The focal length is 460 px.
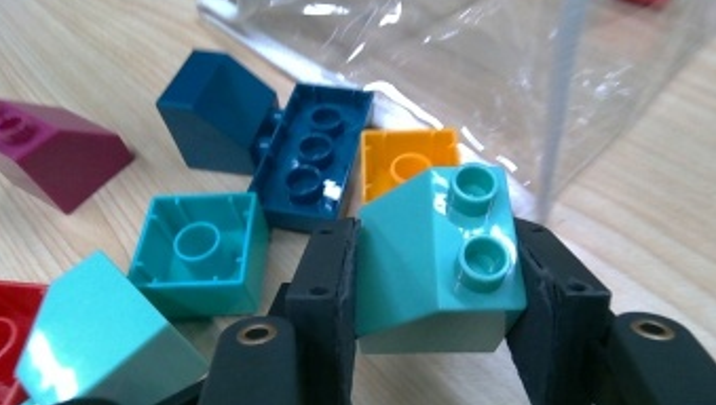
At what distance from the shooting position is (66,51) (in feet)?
0.761

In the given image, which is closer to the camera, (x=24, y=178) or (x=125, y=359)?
(x=125, y=359)

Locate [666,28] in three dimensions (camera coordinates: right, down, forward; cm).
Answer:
(15.5, -8.8, 22.3)

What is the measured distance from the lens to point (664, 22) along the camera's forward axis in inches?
8.90

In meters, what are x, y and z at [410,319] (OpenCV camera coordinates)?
(0.009, 0.019, 0.074)

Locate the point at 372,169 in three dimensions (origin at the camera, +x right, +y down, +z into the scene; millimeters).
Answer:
(5, -10, 150)

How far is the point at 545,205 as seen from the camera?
14.8 cm

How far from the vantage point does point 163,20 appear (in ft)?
0.805

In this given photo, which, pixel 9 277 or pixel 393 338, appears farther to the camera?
pixel 9 277

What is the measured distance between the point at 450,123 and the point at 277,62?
0.278 ft

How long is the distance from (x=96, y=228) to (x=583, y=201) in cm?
17.3

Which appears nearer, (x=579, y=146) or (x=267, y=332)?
(x=267, y=332)

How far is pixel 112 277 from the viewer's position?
116mm

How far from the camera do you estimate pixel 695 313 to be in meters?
0.132

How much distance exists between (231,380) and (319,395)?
0.065 feet

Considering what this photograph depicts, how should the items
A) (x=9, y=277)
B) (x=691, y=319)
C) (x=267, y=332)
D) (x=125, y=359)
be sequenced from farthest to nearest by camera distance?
(x=9, y=277)
(x=691, y=319)
(x=125, y=359)
(x=267, y=332)

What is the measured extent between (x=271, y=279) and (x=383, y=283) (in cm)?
7.1

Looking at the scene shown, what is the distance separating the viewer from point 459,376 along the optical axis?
126 mm

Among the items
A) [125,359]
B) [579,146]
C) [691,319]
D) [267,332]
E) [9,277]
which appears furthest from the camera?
[579,146]

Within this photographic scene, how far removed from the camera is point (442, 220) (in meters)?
0.077

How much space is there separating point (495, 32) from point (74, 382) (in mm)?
217

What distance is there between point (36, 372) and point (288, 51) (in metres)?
0.161

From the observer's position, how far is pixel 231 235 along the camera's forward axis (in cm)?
14.6
